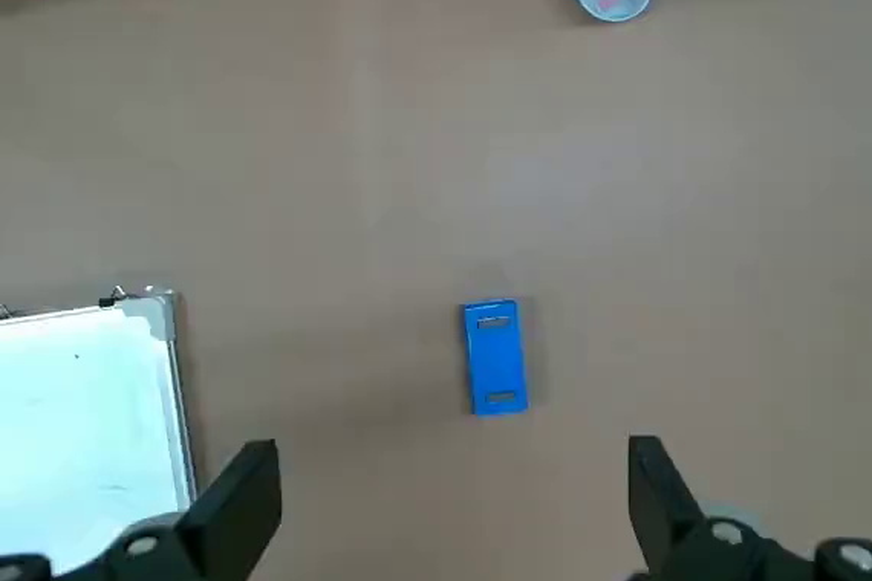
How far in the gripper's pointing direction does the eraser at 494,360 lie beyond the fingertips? About 40.5 centimeters.
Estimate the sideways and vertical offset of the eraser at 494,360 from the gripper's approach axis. Right 1.0 centimeters and down 11.5 centimeters.
